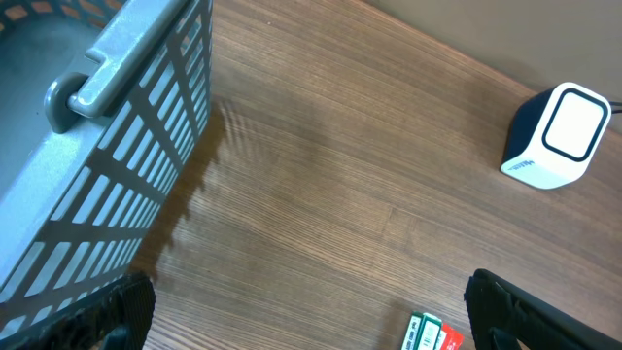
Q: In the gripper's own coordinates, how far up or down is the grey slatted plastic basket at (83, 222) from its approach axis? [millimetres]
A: down: 20 millimetres
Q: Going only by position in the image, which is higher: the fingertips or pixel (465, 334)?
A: the fingertips
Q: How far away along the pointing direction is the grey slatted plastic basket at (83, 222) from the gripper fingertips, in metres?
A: 0.064 metres
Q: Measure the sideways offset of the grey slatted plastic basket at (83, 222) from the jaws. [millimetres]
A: left: 117 millimetres
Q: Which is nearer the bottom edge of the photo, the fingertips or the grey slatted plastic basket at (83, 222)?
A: the fingertips
